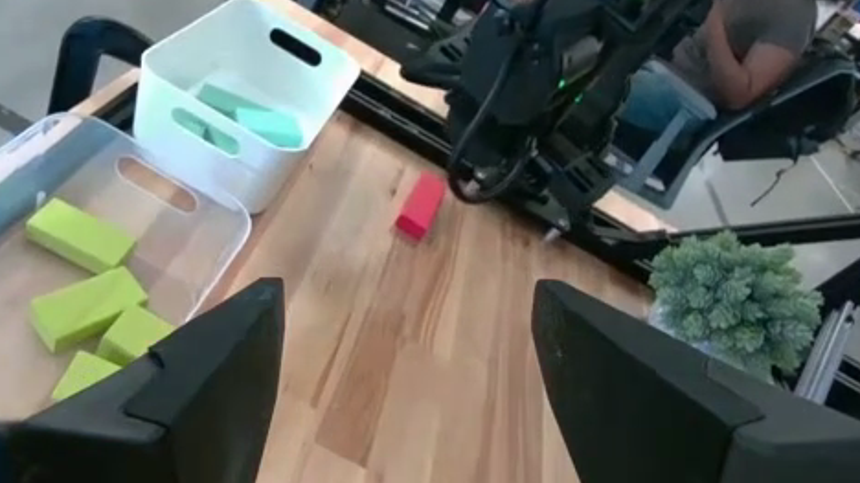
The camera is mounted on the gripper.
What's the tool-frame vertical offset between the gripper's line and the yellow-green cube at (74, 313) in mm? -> down 116 millimetres
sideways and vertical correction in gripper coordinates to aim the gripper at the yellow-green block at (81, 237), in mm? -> left 190 millimetres / down 91 millimetres
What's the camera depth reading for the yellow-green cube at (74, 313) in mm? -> 335 millimetres
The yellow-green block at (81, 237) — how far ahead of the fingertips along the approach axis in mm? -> 247 millimetres
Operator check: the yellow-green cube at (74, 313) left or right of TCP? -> left
